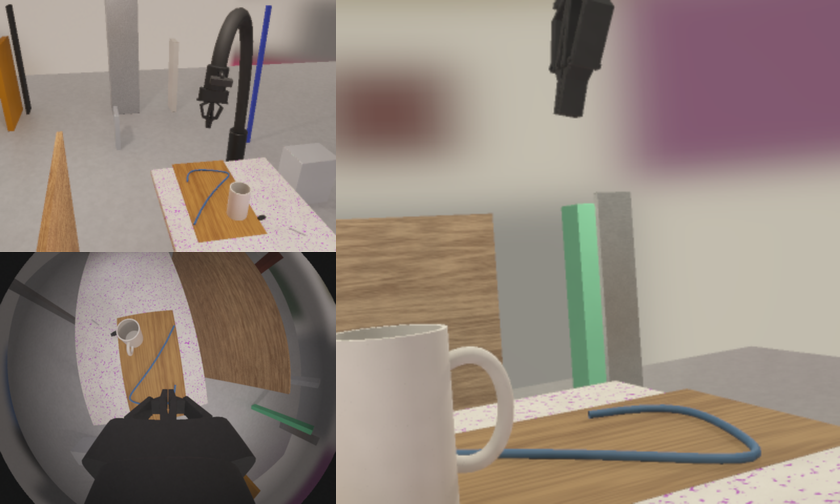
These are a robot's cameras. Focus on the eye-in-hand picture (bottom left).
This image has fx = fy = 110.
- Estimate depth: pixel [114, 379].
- Around 0.397 m
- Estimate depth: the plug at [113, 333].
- Around 0.373 m
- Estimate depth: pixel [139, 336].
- Around 0.320 m
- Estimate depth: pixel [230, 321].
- Around 0.578 m
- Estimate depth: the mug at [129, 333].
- Around 0.386 m
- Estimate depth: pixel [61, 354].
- Around 1.136 m
